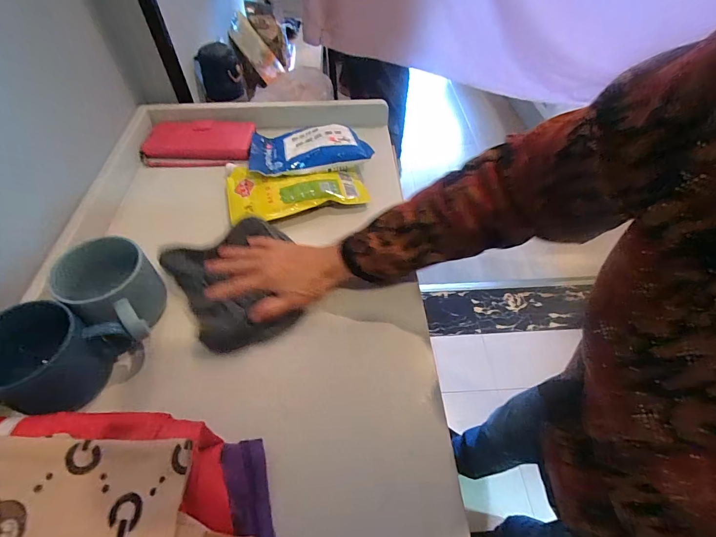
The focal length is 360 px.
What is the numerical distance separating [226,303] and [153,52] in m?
0.46

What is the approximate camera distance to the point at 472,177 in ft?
1.08

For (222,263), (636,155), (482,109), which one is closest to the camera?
(636,155)

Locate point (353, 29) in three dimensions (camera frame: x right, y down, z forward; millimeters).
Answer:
(-12, -560, 856)

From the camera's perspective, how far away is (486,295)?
1.33 m

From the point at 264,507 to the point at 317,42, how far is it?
919 millimetres

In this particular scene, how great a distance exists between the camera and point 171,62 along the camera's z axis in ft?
1.96

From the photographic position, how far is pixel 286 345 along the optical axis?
15.21 inches

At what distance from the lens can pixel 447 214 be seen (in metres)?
0.34

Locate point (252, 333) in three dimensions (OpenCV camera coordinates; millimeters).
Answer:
(-112, 69, 386)

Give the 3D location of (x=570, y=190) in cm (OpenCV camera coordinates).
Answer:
(15.8, -5.8, 27.2)

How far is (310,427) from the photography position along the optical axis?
0.34 metres

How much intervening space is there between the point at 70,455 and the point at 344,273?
0.26m

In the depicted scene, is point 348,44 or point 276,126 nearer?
point 276,126

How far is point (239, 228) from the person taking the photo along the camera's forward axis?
460 millimetres

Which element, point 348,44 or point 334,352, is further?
point 348,44

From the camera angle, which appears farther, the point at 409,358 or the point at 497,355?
the point at 497,355

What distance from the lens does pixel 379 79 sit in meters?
1.25

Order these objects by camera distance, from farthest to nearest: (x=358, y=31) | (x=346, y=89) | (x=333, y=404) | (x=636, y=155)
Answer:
(x=346, y=89) > (x=358, y=31) > (x=333, y=404) > (x=636, y=155)

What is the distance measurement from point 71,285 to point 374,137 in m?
0.49

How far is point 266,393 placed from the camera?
0.36 m

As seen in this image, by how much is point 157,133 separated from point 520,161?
0.54 meters

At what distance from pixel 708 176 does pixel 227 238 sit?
16.99 inches
